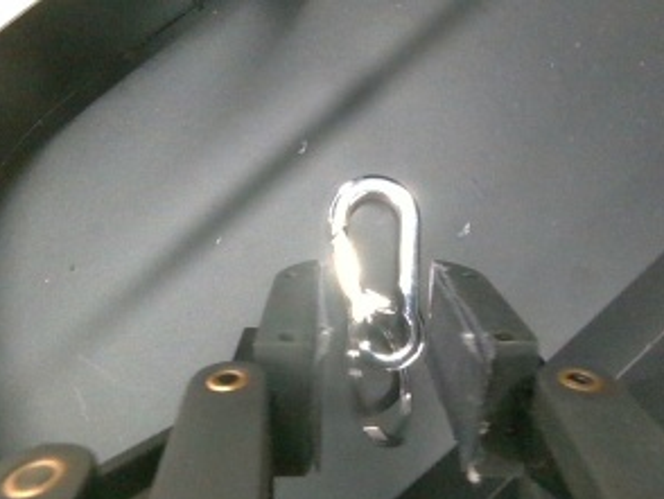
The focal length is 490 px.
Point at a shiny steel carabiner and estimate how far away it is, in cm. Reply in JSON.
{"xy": [371, 305], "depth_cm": 10.9}
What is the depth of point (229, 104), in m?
0.130
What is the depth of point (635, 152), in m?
0.136
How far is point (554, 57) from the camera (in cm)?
13.7
